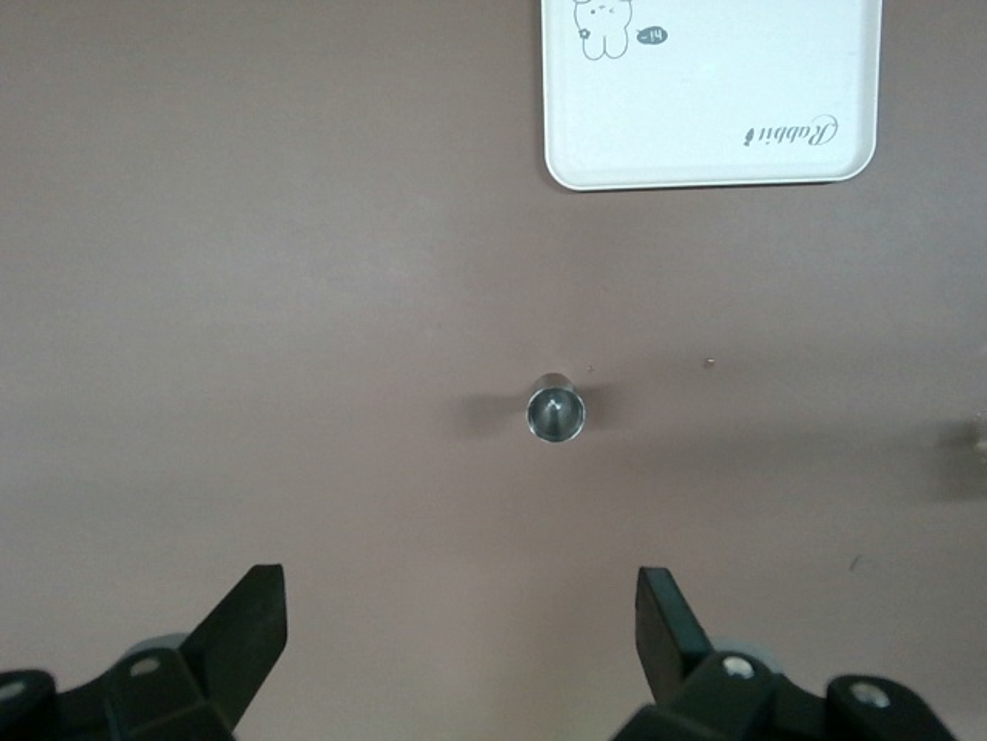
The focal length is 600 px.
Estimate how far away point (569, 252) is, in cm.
58.6
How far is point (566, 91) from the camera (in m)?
0.57
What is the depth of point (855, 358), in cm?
59.1
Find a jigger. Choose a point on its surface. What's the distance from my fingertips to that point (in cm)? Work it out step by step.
Where the fingertips would meet: pixel (460, 603), depth ≈ 16.4 cm
Jigger: pixel (554, 411), depth ≈ 53.2 cm
Ahead = object depth - fingertip depth = 53.2 - 16.4 = 36.8 cm
Right of the fingertips ≈ 6.0 cm
Down from the fingertips ≈ -3.2 cm
Distance = sqrt(ahead^2 + right^2 + down^2) = sqrt(36.8^2 + 6.0^2 + (-3.2)^2) = 37.4 cm
